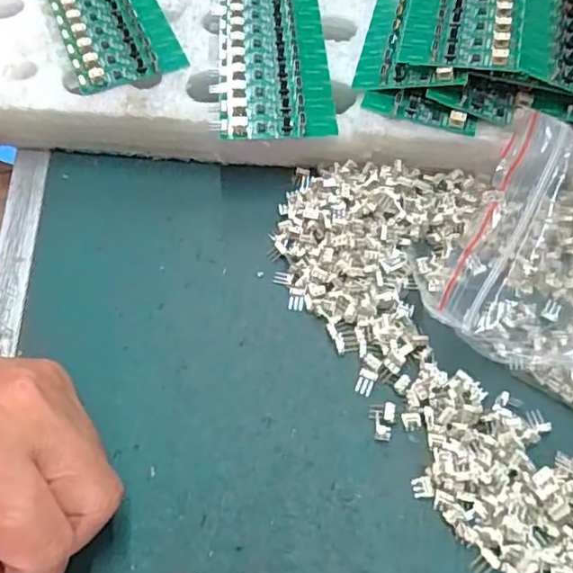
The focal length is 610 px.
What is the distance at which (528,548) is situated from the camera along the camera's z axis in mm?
243

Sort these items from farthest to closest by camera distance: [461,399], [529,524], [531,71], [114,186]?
[114,186]
[531,71]
[461,399]
[529,524]

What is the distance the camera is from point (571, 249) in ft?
1.012

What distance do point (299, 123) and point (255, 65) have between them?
0.178 ft

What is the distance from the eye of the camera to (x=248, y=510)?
254mm

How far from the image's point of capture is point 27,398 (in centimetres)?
21.6

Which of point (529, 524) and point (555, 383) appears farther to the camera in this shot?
point (555, 383)

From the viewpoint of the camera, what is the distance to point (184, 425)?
0.271 m

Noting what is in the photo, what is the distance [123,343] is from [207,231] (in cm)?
7.2

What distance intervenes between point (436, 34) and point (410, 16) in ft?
0.110

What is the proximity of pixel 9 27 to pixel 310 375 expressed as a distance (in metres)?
0.277

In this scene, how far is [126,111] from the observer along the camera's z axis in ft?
1.052

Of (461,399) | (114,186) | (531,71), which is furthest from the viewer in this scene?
(114,186)

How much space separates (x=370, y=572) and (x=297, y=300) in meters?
0.119

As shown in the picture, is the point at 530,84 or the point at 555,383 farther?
the point at 530,84

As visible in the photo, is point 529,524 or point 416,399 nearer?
point 529,524

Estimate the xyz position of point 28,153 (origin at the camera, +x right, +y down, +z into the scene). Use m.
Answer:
(-0.151, -0.078, 0.350)

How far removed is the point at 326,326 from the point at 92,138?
6.70 inches

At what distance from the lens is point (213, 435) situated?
0.269 m

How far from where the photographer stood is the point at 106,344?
0.289m

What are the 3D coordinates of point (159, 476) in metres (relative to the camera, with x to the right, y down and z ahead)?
(-0.052, 0.077, 0.260)

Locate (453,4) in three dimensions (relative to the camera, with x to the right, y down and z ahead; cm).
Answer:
(9.5, -15.9, 33.0)

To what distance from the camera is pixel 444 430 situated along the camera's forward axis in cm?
26.5
